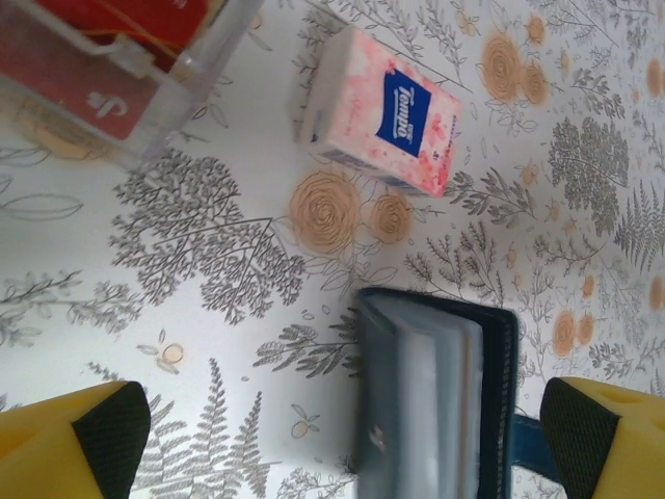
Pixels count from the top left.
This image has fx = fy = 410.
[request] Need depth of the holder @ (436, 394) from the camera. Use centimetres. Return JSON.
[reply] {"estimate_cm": 14.9}
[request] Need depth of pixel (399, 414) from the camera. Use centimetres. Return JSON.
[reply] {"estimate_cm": 15.4}
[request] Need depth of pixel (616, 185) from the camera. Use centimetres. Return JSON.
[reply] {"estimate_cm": 38.6}
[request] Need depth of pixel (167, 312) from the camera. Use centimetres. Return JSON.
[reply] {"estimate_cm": 15.5}
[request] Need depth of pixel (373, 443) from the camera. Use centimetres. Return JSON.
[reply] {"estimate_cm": 18.6}
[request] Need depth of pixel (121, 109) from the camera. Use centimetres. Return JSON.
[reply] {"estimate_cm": 12.7}
